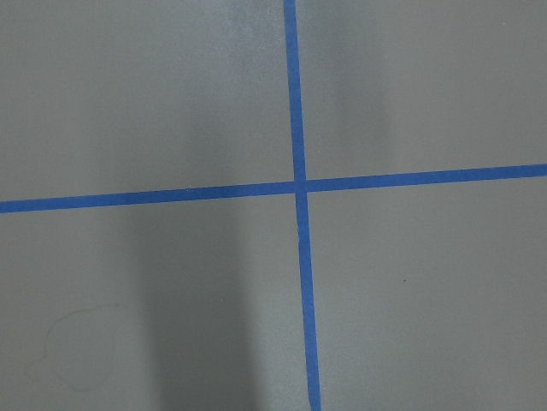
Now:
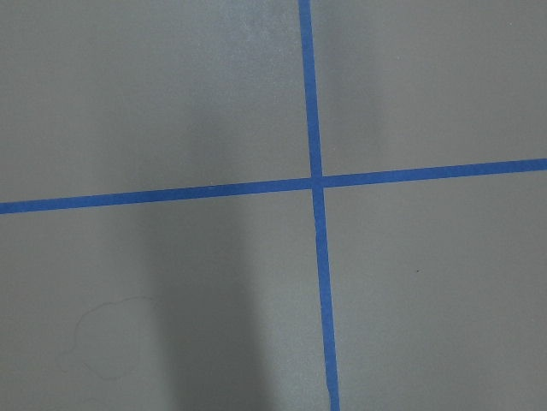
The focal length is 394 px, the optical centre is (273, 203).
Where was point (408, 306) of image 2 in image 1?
[394, 317]
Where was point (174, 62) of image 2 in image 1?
[153, 59]
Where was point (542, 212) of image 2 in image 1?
[536, 221]
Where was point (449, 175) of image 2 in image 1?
[439, 180]
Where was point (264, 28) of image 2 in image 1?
[247, 24]
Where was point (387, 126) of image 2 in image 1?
[374, 128]
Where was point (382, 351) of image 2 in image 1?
[366, 364]
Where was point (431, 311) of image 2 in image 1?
[418, 322]
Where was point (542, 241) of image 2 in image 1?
[535, 250]
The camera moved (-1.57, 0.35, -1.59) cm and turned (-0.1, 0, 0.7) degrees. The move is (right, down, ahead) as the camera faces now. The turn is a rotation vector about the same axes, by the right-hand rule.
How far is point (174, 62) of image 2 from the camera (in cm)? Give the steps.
In image 1: (153, 59)
Lens distortion: small
Without the rotation = (153, 59) rotated by (0.1, 0, -0.7) degrees = (151, 60)
Shift in x = 151 - 174 = -23 px
Pixels from centre = 151 - 273 = -122 px
Depth = (focal length * move right - pixels from centre * move ahead) / shift = (394 * (-1.57) - (-122) * (-1.59)) / (-23) = (-618.58 - 193.98) / (-23) = -812.56 / (-23) = 35.3 cm
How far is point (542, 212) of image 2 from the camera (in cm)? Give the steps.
In image 1: (536, 221)
Lens distortion: small
Without the rotation = (536, 221) rotated by (0.1, 0, -0.7) degrees = (536, 217)
Shift in x = 536 - 542 = -6 px, too small to triangulate
Depth by eye: about 34.2 cm
